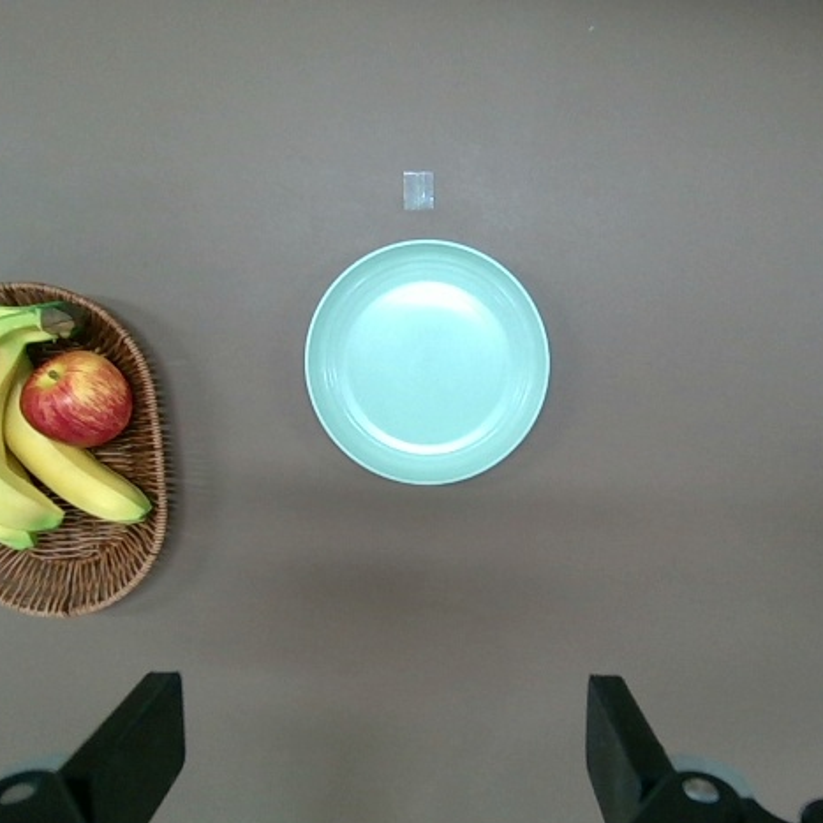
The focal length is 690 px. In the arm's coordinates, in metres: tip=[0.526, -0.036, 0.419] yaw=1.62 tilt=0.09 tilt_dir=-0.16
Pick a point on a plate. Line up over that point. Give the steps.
Plate: at (427, 362)
Spot straight below the gripper: (427, 418)
Error right in the picture ≈ 0.000 m
Error up in the picture ≈ 0.047 m
Picture right, in the arm's axes = (cos(yaw), sin(yaw)) = (cos(1.62), sin(1.62)) = (-0.049, 0.999)
Picture up, in the arm's axes = (-sin(yaw), cos(yaw)) = (-0.999, -0.049)
Move = error right × picture right + error up × picture up = 0.000 × (-0.049, 0.999) + 0.047 × (-0.999, -0.049) = (-0.047, -0.002) m
Target = tip + move = (0.526, -0.036) + (-0.047, -0.002) = (0.479, -0.038) m
Distance to move = √((-0.047)² + (-0.002)²) = 0.047 m
Lined up to begin with (within 0.02 m)? 0.047 ≥ 0.02, so no
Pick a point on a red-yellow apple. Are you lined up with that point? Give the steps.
Red-yellow apple: at (78, 404)
Spot straight below the gripper: (427, 418)
Error right in the picture ≈ -0.259 m
Error up in the picture ≈ 0.026 m
Picture right, in the arm's axes = (cos(yaw), sin(yaw)) = (cos(1.62), sin(1.62)) = (-0.049, 0.999)
Picture up, in the arm's axes = (-sin(yaw), cos(yaw)) = (-0.999, -0.049)
Move = error right × picture right + error up × picture up = -0.259 × (-0.049, 0.999) + 0.026 × (-0.999, -0.049) = (-0.013, -0.260) m
Target = tip + move = (0.526, -0.036) + (-0.013, -0.260) = (0.513, -0.296) m
Distance to move = √((-0.013)² + (-0.260)²) = 0.260 m
Lined up (within 0.02 m)? 0.260 ≥ 0.02, so no
